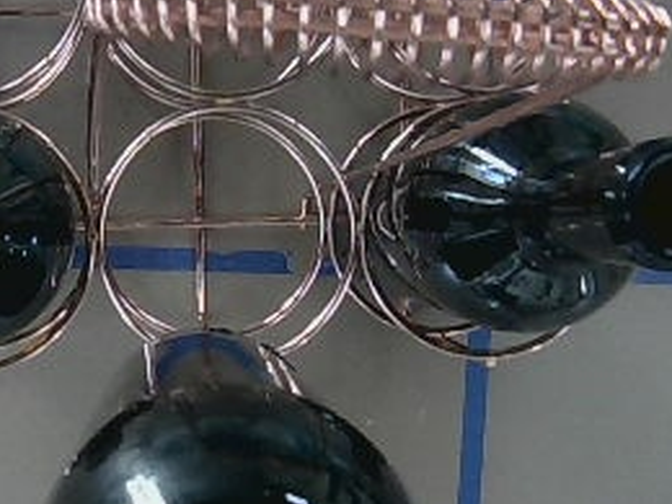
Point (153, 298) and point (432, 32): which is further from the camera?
point (153, 298)
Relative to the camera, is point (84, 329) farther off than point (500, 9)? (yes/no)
yes
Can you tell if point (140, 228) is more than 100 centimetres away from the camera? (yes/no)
no
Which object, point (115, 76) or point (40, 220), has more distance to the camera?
point (115, 76)
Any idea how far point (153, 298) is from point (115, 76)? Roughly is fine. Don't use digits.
nine centimetres
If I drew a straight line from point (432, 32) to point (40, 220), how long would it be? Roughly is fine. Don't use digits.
seventeen centimetres
